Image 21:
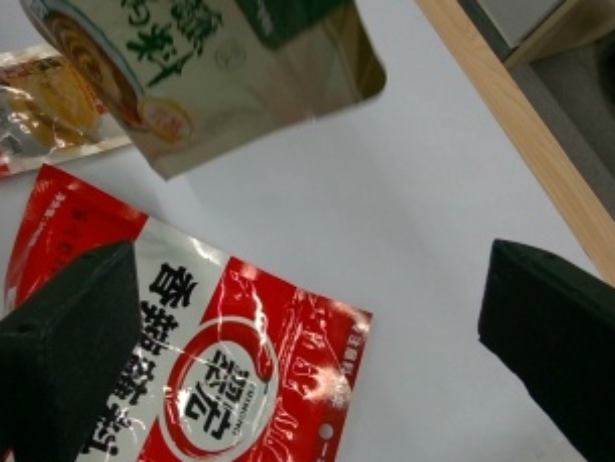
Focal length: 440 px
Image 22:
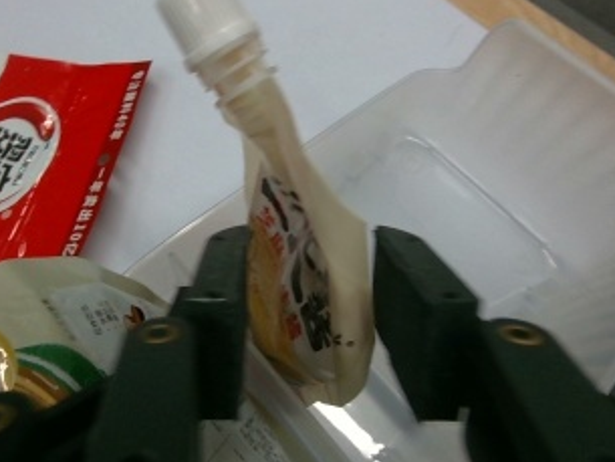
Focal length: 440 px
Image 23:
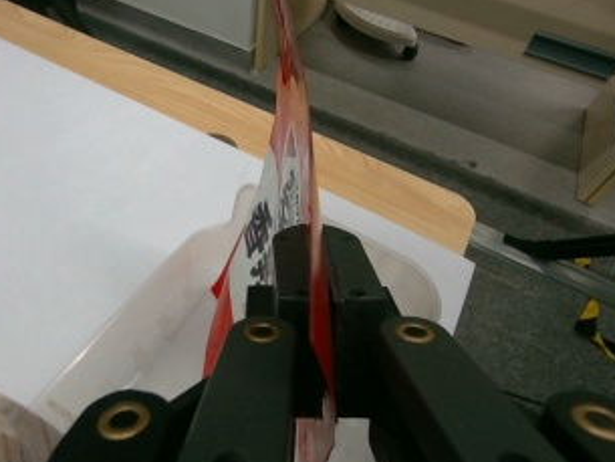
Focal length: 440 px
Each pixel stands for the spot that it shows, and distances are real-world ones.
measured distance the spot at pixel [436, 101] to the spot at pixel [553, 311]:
82.6 cm
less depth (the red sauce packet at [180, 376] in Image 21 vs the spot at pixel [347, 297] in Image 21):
the red sauce packet at [180, 376] in Image 21
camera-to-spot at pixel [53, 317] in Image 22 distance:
9.6 cm
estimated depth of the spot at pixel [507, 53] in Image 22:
22.4 cm
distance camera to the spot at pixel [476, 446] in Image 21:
29.5 cm
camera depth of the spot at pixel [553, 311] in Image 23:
114.2 cm
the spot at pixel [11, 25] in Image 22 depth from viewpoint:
28.9 cm
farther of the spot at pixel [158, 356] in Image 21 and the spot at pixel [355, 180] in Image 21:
the spot at pixel [355, 180] in Image 21
